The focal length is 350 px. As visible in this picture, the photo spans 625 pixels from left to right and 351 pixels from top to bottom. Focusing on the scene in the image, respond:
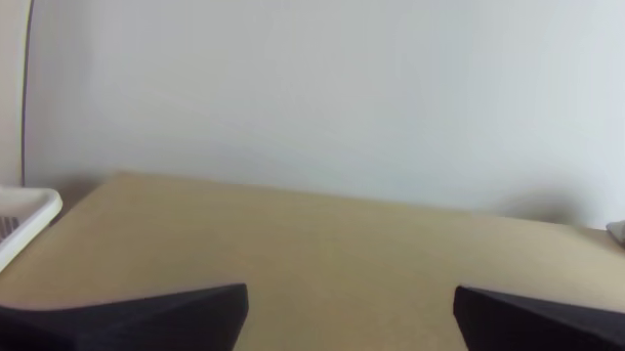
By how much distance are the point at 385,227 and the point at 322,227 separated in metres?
0.095

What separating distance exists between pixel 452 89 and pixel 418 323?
0.512 meters

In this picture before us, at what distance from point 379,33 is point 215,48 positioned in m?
0.304

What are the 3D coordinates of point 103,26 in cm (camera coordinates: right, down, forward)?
(-42.8, -30.9, 58.1)

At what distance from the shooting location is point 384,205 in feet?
1.877

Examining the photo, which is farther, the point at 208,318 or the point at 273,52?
the point at 273,52

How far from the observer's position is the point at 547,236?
54.1 centimetres

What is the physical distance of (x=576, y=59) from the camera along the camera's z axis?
2.073 ft

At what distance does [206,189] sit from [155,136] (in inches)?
9.13

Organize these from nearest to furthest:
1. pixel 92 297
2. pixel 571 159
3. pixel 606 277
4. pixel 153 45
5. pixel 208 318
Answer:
pixel 208 318 → pixel 92 297 → pixel 606 277 → pixel 153 45 → pixel 571 159

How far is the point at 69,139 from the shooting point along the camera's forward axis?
2.128ft

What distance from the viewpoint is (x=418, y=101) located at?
0.662 m

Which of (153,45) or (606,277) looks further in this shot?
(153,45)

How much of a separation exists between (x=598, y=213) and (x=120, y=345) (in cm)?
112.4

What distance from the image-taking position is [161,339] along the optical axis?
0.062m

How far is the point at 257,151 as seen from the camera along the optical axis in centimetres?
68.0

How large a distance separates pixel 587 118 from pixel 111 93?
1091mm

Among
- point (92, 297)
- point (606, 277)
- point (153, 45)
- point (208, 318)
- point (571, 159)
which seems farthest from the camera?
point (571, 159)

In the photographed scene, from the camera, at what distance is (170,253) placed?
0.347 metres

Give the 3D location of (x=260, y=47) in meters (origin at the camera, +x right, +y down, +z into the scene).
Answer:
(-0.098, -0.236, 0.618)

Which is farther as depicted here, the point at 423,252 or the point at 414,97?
the point at 414,97

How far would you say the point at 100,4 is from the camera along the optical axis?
56.6 centimetres

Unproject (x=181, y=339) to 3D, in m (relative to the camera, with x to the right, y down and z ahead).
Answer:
(-0.030, 0.036, 0.069)
